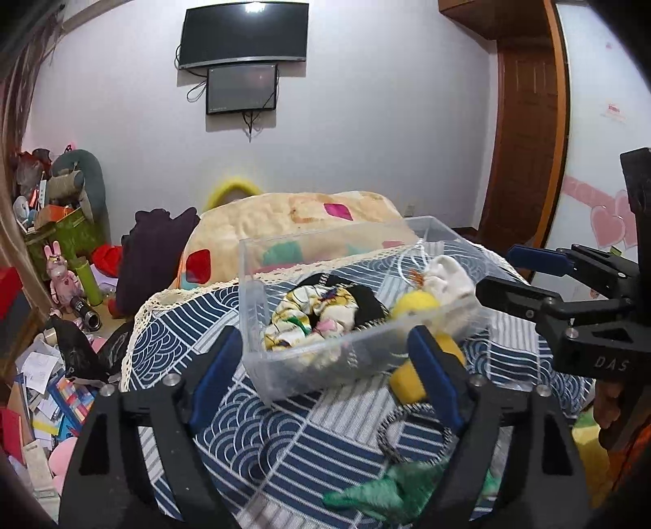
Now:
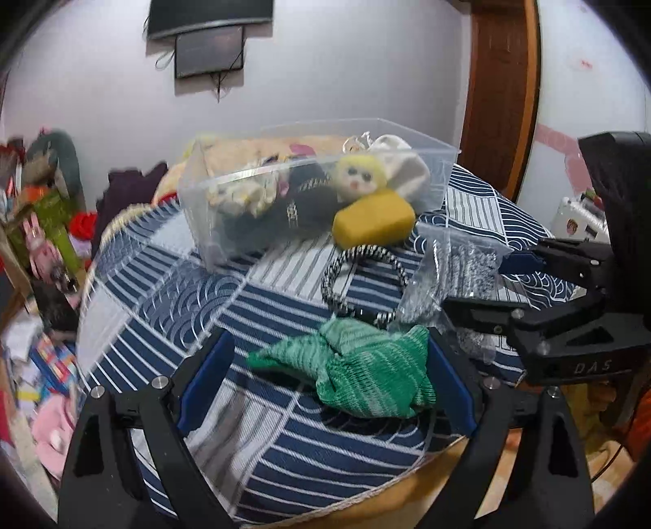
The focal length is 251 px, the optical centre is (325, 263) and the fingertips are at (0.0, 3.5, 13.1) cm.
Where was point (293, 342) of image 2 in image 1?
[364, 486]
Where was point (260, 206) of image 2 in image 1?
[324, 363]
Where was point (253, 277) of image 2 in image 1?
[313, 419]
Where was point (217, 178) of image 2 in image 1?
[286, 352]
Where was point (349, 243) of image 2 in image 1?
[406, 399]
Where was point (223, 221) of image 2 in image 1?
[286, 374]
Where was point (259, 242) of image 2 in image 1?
[318, 384]
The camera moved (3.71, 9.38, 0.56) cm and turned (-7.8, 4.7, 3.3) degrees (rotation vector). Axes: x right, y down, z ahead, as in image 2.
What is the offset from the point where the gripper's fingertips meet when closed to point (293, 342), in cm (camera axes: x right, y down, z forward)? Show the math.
Same point in image 1: (364, 486)
Lens distortion: too large to triangulate
Depth ≈ 11.9 cm
Right of the camera ≈ -1.6 cm
Down from the camera ≈ 3.9 cm
Offset = (right, down, depth) - fingertips = (-1.6, 3.9, 11.9) - (0.0, 3.5, 13.1) = (-1.6, 0.4, -1.2) cm
Would closing now pinch that exact spot? yes
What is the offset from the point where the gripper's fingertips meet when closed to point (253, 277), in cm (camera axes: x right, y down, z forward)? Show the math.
Same point in image 1: (313, 419)
Lens distortion: too large to triangulate
Depth ≈ 18.8 cm
Right of the camera ≈ -5.6 cm
Down from the camera ≈ 1.1 cm
Offset = (right, down, depth) - fingertips = (-5.6, 1.1, 18.8) - (0.0, 3.5, 13.1) = (-5.6, -2.4, 5.7) cm
Would closing now pinch that exact spot? no
